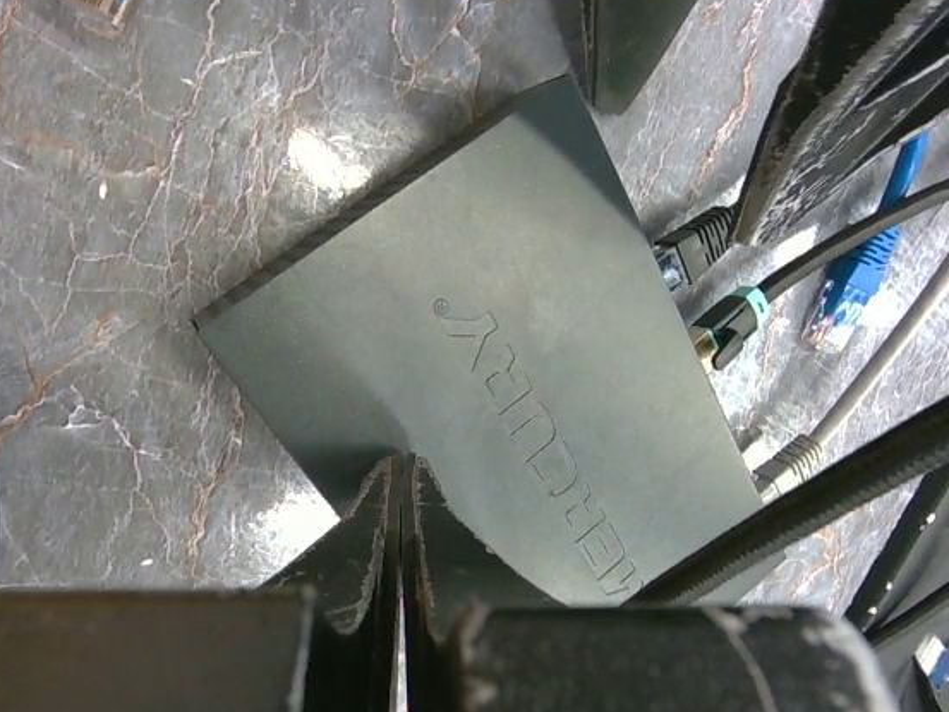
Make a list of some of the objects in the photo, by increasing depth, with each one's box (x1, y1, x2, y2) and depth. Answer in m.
- black cable: [630, 398, 949, 606]; 0.085 m
- black Mercury router: [196, 77, 759, 604]; 0.153 m
- black cable: [652, 206, 734, 292]; 0.182 m
- black cable: [759, 180, 949, 302]; 0.205 m
- blue ethernet cable: [805, 132, 928, 353]; 0.214 m
- black cable: [846, 467, 949, 631]; 0.270 m

